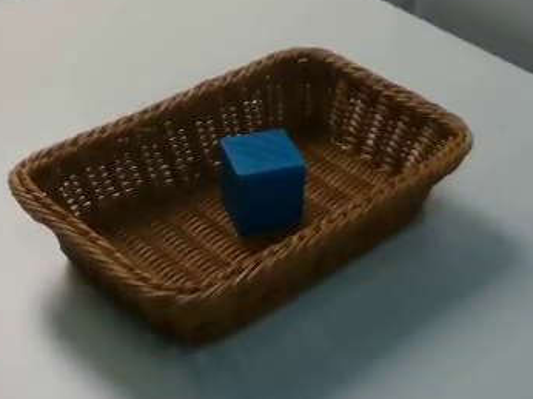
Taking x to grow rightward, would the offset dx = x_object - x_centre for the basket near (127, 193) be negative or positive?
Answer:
Negative.
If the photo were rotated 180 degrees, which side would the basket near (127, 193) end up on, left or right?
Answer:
Right.
